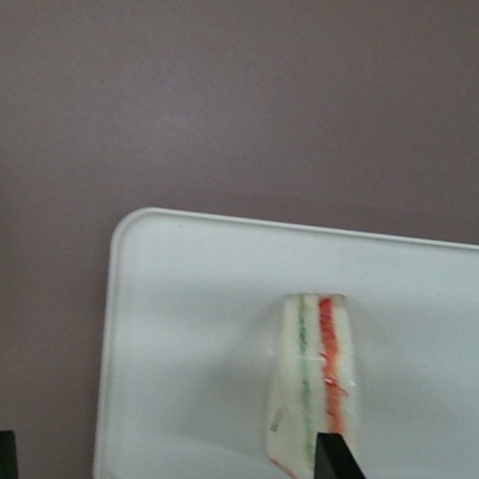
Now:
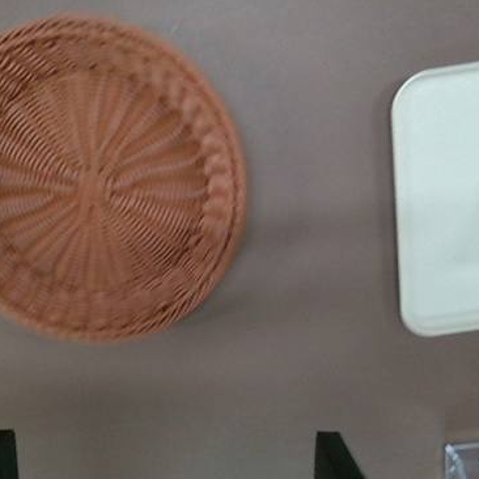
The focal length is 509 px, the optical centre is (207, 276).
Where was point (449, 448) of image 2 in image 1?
out of view
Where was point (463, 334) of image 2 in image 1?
out of view
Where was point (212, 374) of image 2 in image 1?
out of view
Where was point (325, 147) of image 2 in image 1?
[39, 261]
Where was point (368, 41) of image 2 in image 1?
[105, 158]
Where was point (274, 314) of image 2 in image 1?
out of view
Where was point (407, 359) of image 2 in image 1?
out of view
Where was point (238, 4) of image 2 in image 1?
out of view
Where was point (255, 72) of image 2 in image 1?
out of view
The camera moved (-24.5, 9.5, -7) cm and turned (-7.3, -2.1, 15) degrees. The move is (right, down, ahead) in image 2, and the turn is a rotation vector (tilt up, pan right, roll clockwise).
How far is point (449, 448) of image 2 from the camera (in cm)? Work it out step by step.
Match in image 1: out of view, so can't triangulate
Estimated depth ≈ 58.8 cm
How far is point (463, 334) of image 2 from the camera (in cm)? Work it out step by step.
Match in image 1: out of view, so can't triangulate
Estimated depth ≈ 54.9 cm
